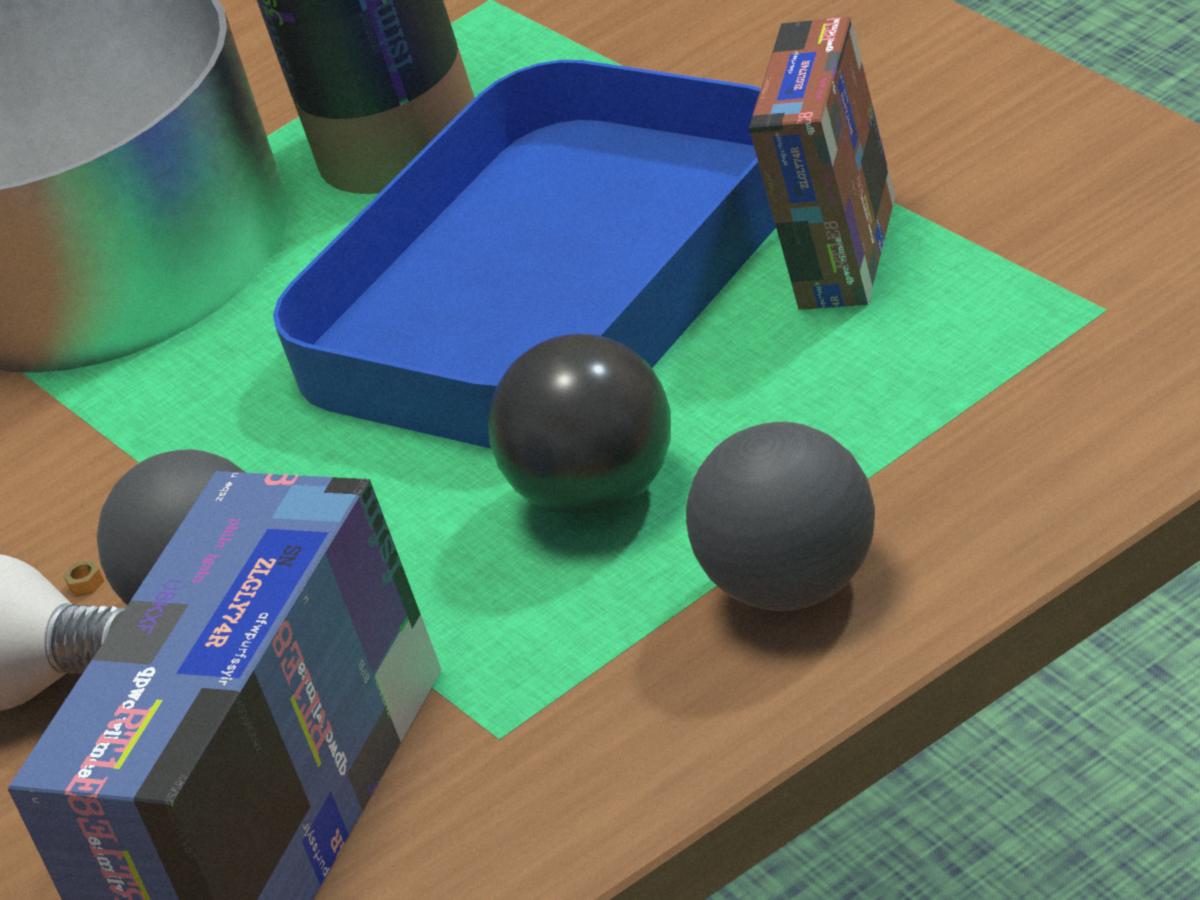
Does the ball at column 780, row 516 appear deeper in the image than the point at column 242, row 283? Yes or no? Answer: No.
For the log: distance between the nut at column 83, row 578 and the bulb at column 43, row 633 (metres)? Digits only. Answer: 0.08
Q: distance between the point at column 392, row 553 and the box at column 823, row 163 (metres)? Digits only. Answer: 0.24
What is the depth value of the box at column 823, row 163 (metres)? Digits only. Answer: 1.37
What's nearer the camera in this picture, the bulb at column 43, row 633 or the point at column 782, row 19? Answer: bulb at column 43, row 633
